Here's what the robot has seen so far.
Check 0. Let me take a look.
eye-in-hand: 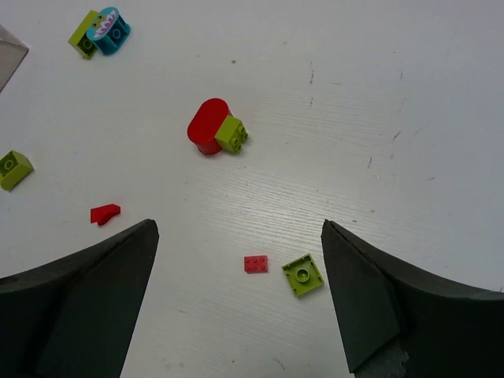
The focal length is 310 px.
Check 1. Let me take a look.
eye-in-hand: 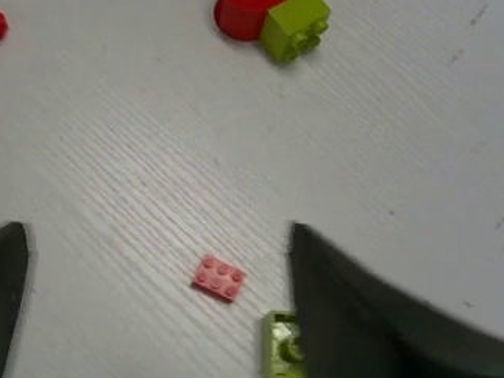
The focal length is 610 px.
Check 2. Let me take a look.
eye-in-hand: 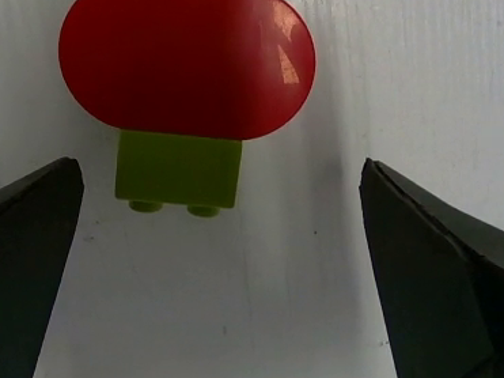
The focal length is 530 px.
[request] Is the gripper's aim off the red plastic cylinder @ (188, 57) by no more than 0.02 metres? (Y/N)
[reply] N.
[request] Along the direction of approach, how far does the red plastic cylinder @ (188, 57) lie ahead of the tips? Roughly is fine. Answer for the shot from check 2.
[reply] Approx. 0.01 metres.
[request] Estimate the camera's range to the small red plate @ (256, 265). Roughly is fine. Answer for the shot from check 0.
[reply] Roughly 0.33 metres.
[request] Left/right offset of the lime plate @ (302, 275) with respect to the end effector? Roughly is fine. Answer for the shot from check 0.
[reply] Probably 0.06 metres to the right.
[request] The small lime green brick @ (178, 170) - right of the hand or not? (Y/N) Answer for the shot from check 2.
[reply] N.
